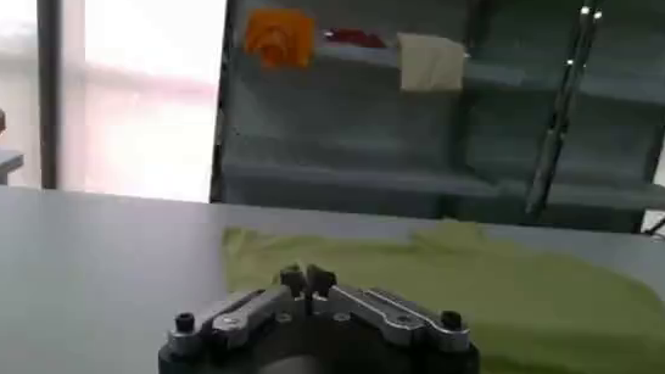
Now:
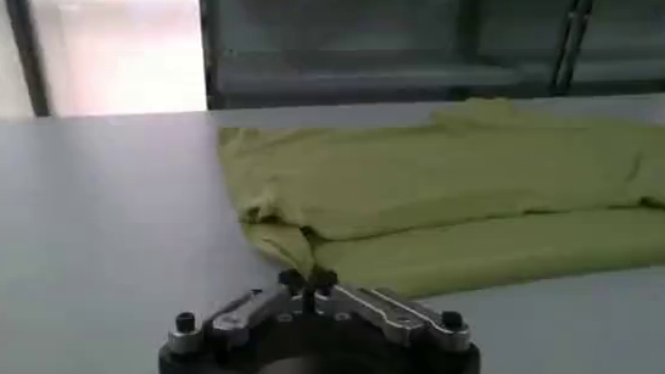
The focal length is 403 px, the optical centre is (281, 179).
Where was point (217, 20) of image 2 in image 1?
[229, 104]
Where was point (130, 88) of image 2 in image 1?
[138, 152]
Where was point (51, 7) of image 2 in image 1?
[80, 73]
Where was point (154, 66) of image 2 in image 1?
[164, 135]
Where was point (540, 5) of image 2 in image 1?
[520, 128]
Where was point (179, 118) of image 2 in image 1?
[187, 207]
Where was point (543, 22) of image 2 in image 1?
[523, 143]
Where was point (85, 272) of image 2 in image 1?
[108, 358]
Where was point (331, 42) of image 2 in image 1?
[331, 136]
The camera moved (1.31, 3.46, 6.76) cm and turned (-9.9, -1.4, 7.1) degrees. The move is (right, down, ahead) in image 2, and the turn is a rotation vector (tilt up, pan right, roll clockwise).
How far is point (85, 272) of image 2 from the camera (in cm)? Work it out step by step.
Match in image 1: (108, 358)
Lens distortion: small
Without the rotation = (108, 358) rotated by (9.9, 1.4, -7.1) degrees = (147, 296)
Disparity in x = 147 − 85 = 62 px
Pixels from centre = 147 − 281 = -134 px
Depth = (focal length × move right − pixels from centre × move ahead) ÷ disparity = (403 × 1.31 − (-134) × 6.76) ÷ 62 = (527.93 − (-905.84)) ÷ 62 = 1433.77 ÷ 62 = 23.1 cm
